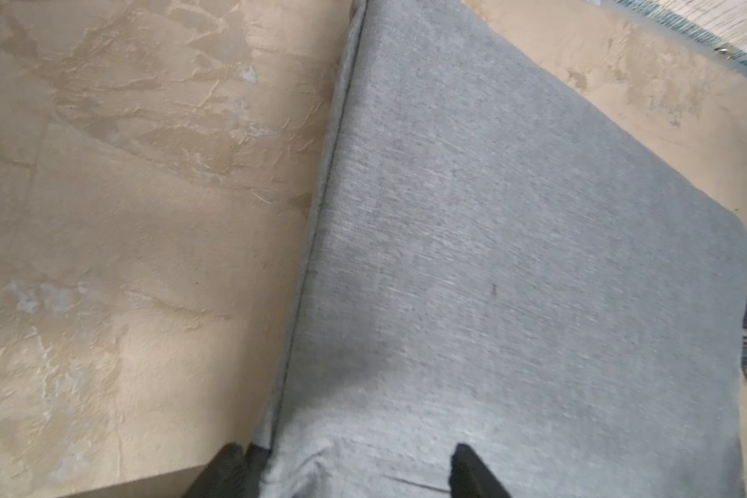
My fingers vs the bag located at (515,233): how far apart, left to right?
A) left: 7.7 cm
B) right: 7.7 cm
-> B)
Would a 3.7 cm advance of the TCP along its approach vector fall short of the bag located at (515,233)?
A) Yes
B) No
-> A)
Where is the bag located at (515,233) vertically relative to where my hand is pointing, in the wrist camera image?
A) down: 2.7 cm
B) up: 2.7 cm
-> B)
